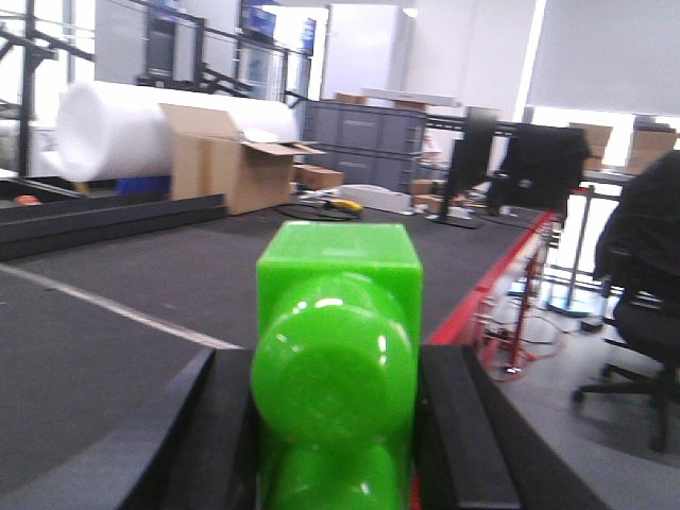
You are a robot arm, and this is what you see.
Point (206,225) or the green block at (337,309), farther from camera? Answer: Point (206,225).
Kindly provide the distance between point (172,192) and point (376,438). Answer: Roughly 178.4 centimetres.
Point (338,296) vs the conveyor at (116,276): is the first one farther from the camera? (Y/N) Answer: N.
